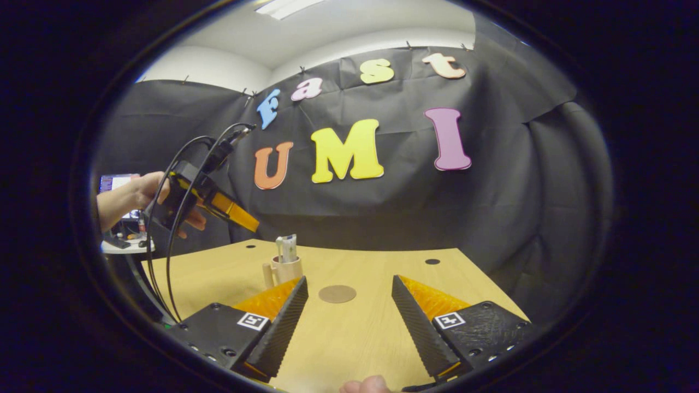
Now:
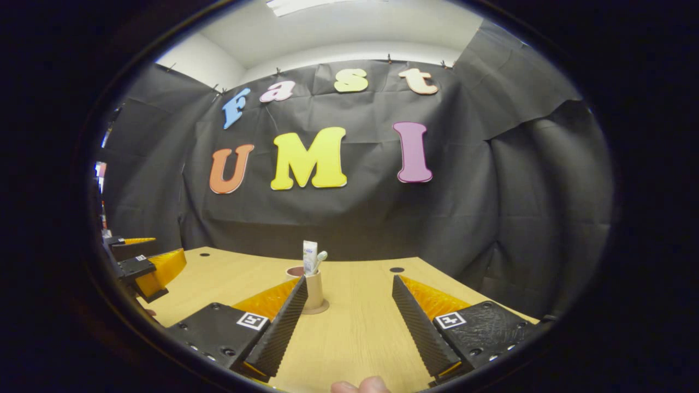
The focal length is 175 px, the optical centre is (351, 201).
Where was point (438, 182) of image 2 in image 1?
[478, 169]
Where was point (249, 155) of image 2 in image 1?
[289, 152]
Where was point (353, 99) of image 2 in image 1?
[382, 89]
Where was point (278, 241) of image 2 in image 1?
[321, 232]
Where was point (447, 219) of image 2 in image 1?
[487, 209]
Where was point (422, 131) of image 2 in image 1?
[456, 116]
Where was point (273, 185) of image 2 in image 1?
[314, 179]
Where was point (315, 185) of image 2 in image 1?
[354, 176]
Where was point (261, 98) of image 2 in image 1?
[292, 97]
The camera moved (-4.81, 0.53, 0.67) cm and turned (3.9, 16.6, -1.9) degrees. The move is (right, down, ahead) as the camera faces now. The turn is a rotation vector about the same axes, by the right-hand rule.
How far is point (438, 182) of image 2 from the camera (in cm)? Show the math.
In image 1: (478, 169)
Lens distortion: too large to triangulate
Depth by eye ~ 67.2 cm
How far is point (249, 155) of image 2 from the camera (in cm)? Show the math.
In image 1: (289, 152)
Lens distortion: too large to triangulate
Depth by eye ~ 78.4 cm
